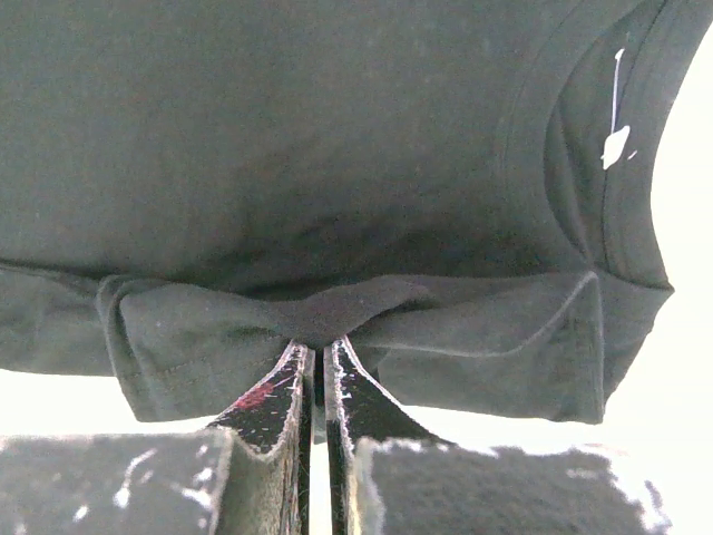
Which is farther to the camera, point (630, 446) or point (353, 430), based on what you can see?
point (630, 446)

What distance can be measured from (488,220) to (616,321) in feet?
0.303

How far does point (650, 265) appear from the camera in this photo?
0.270 meters

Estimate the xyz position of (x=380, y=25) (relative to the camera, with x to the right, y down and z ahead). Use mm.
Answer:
(12, -124, 248)

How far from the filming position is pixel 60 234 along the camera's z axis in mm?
277

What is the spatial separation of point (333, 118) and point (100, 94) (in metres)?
0.130

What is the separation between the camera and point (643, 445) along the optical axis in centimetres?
29.5

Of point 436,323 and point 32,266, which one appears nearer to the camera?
point 436,323

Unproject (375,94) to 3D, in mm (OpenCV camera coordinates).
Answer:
(10, -91, 255)

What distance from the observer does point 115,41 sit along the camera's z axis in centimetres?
25.3

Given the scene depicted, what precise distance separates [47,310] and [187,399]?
0.110 m

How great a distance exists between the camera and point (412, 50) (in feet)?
0.819

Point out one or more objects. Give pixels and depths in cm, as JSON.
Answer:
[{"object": "shirt", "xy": [230, 145], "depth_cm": 26.3}]

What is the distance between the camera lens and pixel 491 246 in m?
0.272

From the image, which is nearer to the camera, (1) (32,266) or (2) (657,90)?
(2) (657,90)

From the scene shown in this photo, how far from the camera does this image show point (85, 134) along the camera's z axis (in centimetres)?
26.4

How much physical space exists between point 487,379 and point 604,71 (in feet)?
0.562

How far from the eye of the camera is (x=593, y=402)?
27.2 centimetres
